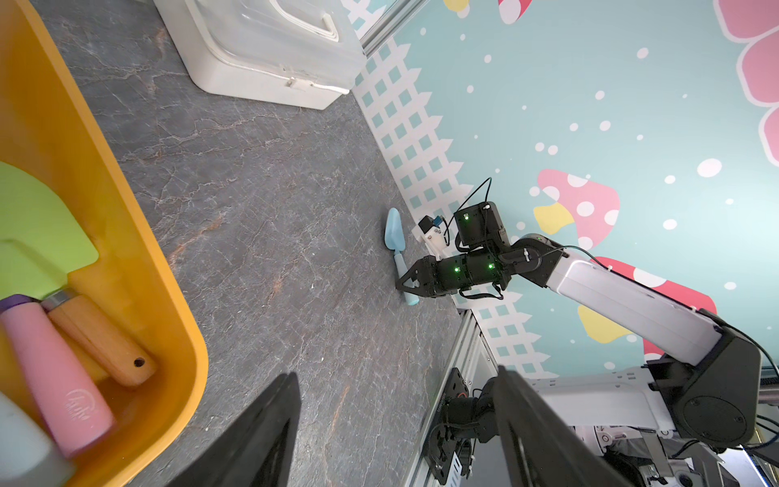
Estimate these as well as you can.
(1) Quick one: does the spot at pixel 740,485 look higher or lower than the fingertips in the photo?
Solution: lower
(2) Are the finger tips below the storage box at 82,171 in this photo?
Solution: yes
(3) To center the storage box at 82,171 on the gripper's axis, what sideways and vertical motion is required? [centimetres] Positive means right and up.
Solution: (-24.3, 3.4)
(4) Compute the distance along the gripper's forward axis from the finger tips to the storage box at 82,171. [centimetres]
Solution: 14.9
